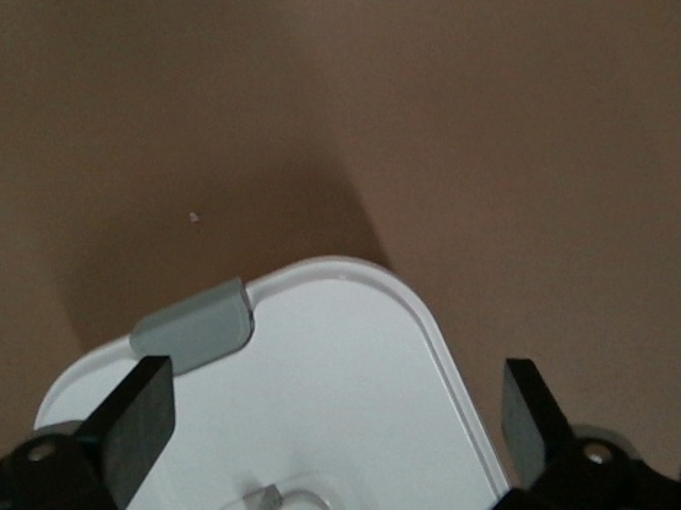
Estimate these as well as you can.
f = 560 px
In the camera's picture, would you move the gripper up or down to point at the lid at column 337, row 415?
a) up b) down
b
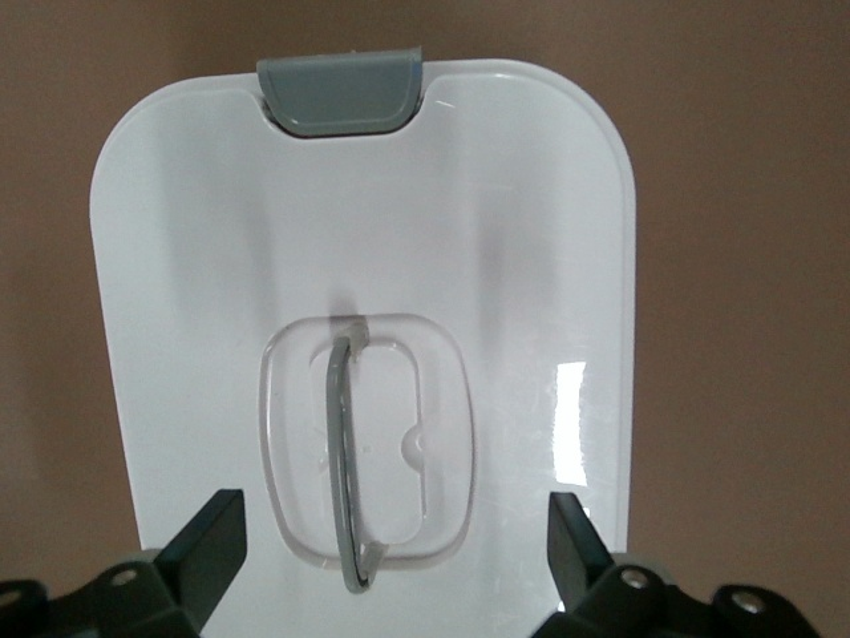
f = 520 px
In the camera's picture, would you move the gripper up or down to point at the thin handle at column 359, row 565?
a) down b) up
a
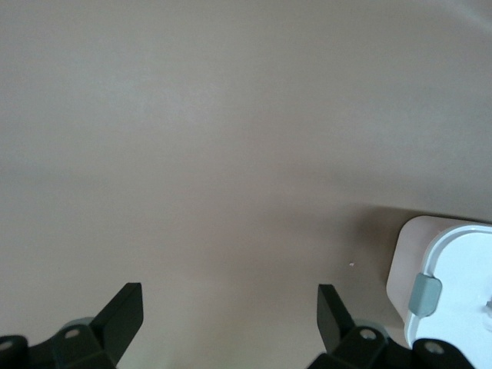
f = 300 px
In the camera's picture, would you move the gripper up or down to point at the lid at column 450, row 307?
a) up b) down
b
